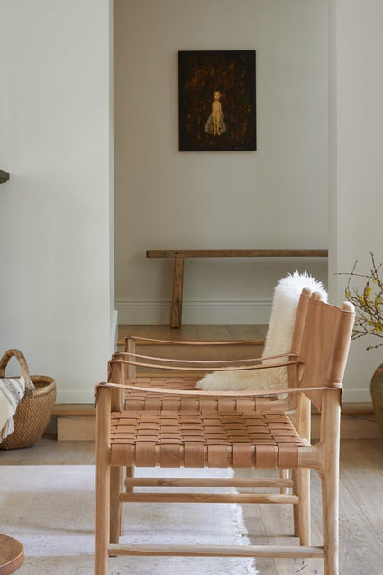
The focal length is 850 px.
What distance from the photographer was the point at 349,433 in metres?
4.22

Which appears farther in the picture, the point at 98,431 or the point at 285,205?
the point at 285,205

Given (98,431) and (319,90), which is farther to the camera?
(319,90)

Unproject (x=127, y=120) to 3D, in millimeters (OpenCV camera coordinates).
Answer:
(-489, -1277, 6408)

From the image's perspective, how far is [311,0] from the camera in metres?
6.39

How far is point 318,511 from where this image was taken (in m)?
3.08

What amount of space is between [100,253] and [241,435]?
219 centimetres

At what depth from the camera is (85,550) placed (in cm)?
273

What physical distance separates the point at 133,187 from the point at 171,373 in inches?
81.5

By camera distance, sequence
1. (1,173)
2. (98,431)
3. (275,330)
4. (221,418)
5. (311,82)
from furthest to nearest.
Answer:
(311,82), (1,173), (275,330), (221,418), (98,431)

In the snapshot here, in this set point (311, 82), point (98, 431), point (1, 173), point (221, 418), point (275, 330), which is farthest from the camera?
point (311, 82)

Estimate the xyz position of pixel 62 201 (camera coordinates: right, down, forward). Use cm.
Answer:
(-66, -44, 435)

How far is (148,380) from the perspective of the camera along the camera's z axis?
10.2 ft

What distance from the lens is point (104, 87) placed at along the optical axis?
14.1 ft

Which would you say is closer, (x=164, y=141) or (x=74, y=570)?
(x=74, y=570)

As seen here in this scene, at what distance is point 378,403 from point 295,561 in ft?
4.67

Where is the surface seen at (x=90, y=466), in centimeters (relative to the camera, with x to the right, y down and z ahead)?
(-44, 78, 375)

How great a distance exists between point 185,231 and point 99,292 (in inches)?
86.8

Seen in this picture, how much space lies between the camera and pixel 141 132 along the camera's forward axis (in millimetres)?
6425

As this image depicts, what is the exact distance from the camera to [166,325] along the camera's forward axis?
642 centimetres

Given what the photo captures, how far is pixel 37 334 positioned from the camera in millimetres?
4400

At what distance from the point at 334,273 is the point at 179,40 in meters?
2.76

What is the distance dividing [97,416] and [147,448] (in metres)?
0.15
